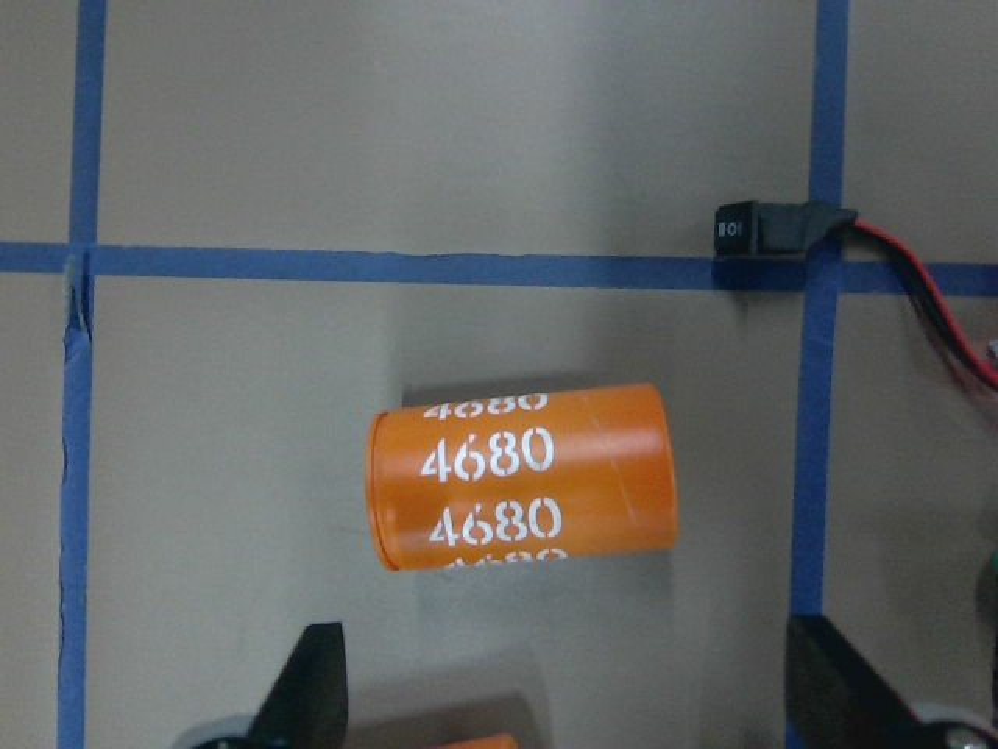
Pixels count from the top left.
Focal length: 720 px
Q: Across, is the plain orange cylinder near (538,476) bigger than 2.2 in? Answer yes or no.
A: no
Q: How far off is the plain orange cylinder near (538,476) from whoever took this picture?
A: 7.3 in
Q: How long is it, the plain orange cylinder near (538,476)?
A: 3.1 in
